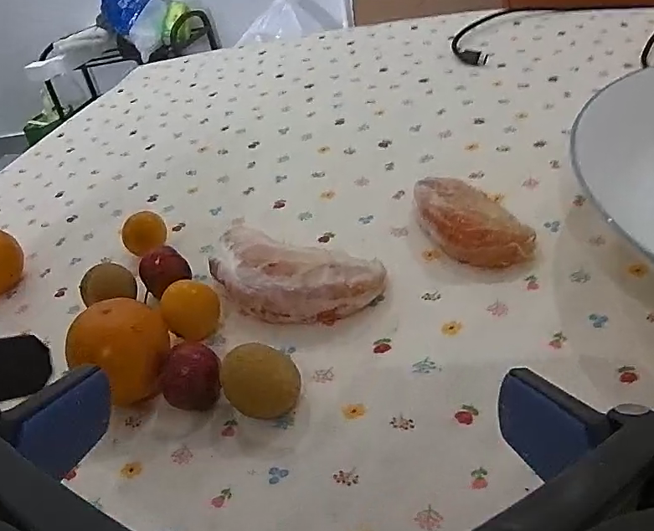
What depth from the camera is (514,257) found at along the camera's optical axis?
0.242 m

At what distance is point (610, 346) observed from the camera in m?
0.202

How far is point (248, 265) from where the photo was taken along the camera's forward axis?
257mm

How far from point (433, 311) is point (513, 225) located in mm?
50

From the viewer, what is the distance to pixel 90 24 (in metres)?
2.045

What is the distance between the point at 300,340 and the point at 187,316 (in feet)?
0.150

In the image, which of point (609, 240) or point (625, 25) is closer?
point (609, 240)

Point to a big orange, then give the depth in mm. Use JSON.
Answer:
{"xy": [119, 352], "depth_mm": 218}

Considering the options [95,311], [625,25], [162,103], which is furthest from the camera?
[162,103]

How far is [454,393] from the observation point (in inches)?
8.00

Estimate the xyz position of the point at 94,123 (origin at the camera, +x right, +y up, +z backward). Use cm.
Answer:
(-20.2, 12.2, -50.9)

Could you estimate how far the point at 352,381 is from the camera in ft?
0.717

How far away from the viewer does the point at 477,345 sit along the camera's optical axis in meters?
0.217

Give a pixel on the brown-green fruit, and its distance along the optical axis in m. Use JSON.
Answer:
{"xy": [261, 378], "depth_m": 0.205}

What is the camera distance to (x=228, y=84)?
501 millimetres

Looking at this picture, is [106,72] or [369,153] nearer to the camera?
[369,153]

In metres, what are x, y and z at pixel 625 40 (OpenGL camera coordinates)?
(0.221, 0.160, -0.400)

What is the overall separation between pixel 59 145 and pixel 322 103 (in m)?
0.232

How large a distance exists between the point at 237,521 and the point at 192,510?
17mm
